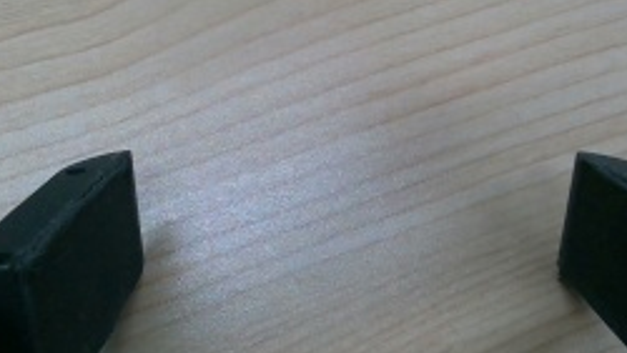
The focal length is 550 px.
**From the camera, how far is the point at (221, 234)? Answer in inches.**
4.3 in

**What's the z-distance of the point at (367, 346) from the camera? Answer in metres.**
0.100 m

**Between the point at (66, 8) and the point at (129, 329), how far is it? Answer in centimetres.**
8.2 cm

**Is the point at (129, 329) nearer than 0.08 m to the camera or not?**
No

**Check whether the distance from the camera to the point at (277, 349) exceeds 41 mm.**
Yes

